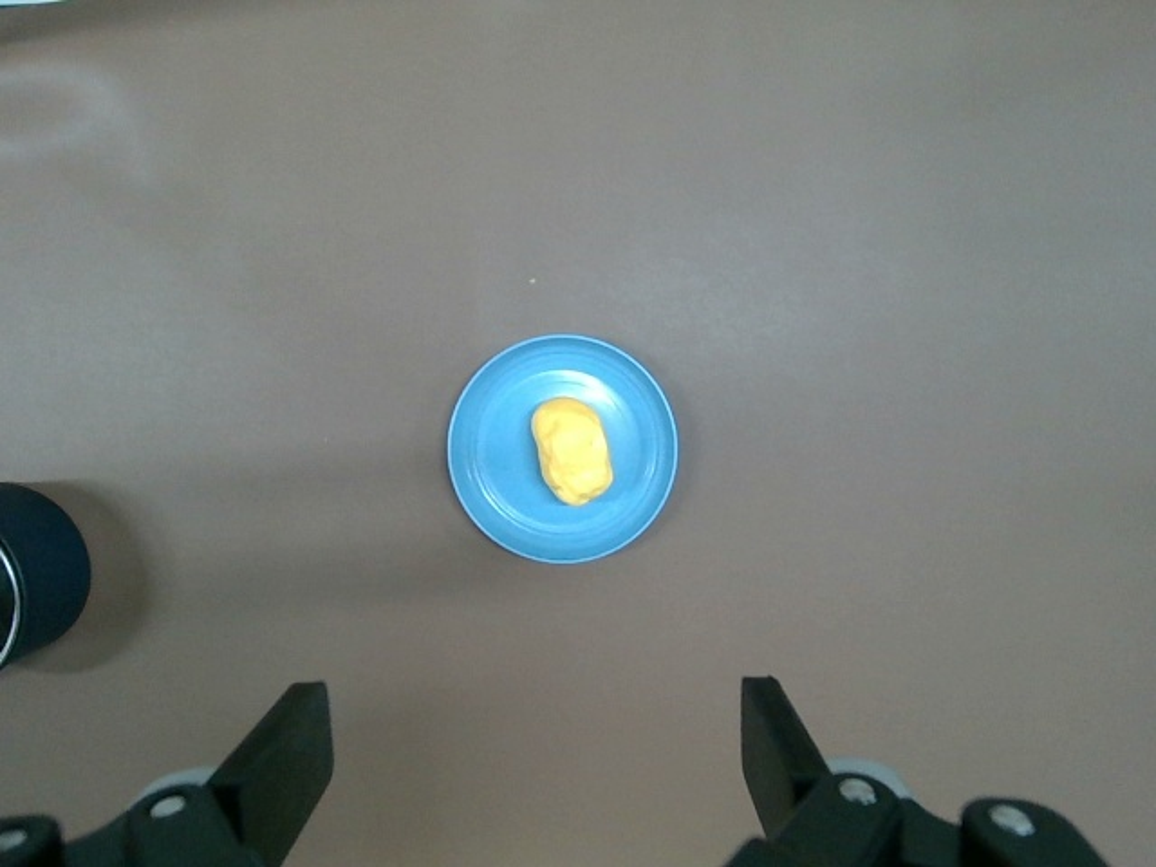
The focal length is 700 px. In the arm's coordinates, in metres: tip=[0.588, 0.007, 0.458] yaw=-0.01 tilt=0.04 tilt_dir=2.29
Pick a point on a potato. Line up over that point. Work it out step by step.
Potato: pixel (571, 450)
Going straight down, the gripper lands at: (578, 466)
Offset right in the image ≈ -0.006 m
Offset up in the image ≈ 0.013 m
Image right, in the arm's axes = (cos(yaw), sin(yaw)) = (cos(-0.01), sin(-0.01)) = (1.000, -0.010)
Image up, in the arm's axes = (-sin(yaw), cos(yaw)) = (0.010, 1.000)
Move = offset right * image right + offset up * image up = -0.006 * (1.000, -0.010) + 0.013 * (0.010, 1.000) = (-0.006, 0.013) m
Target = tip + move = (0.588, 0.007) + (-0.006, 0.013) = (0.582, 0.020) m
Length of the move = sqrt((-0.006)^2 + 0.013^2) = 0.014 m
Lined up to begin with (within 0.02 m)? 0.014 < 0.02, so yes
